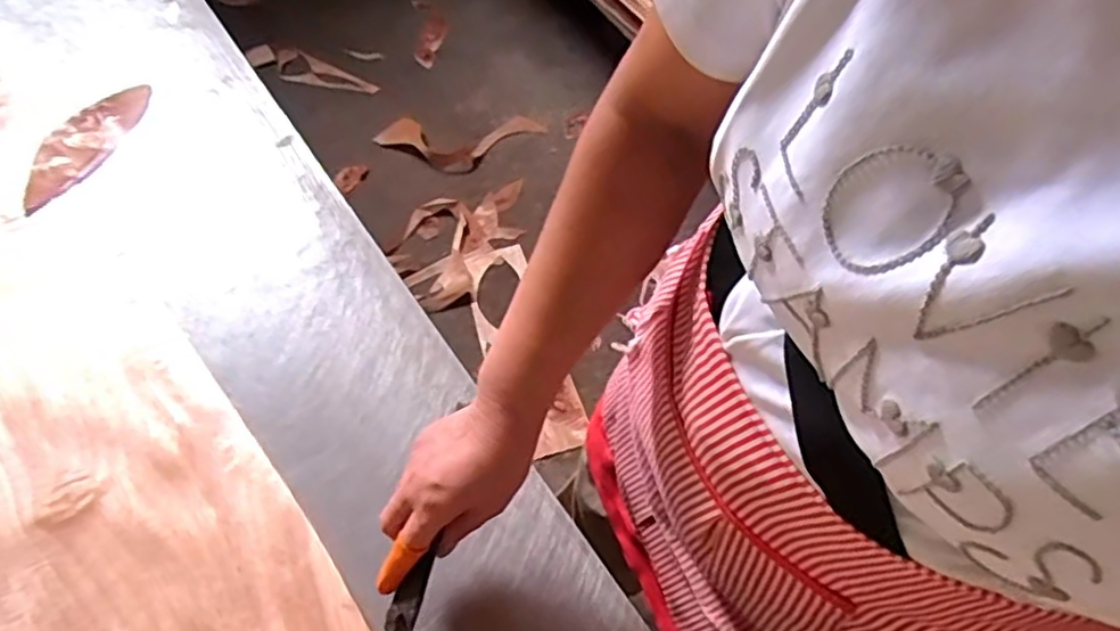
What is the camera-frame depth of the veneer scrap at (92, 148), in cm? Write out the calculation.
Edges: (25, 190), (151, 89)
Physical span across the view ~ 17.4 cm
Apparent span = sqrt((151 - 25)**2 + (190 - 89)**2) = 161 px
Focal length ~ 720 px
Depth = focal length * physical span / apparent span = 720 * 17.4 / 161 = 77.8 cm
